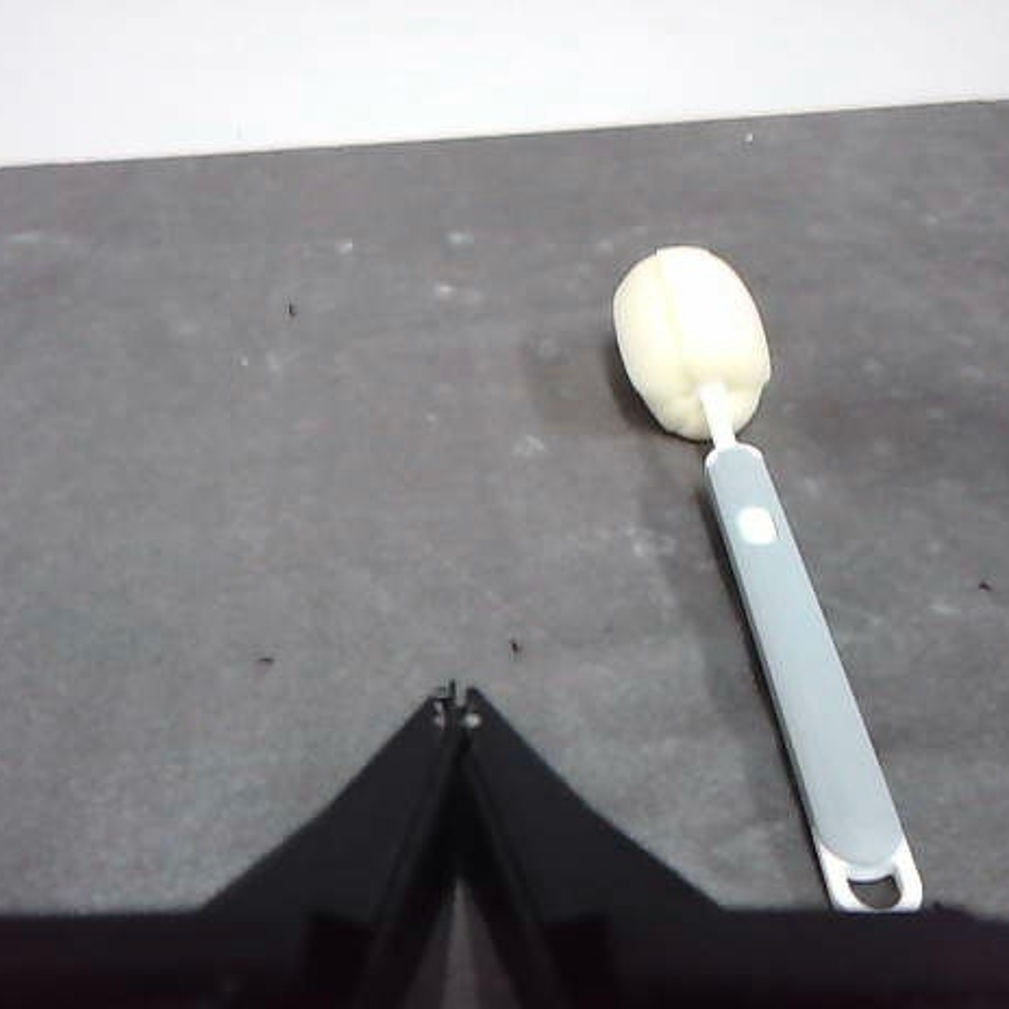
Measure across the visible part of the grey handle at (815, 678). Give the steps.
Physical size: about 1.8 cm
Edge pixels: (773, 693), (841, 670)
Apparent size = sqrt((841 - 773)^2 + (693 - 670)^2) = 72 px
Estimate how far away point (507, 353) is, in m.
0.446
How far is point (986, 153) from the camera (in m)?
0.654
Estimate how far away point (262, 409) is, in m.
0.409
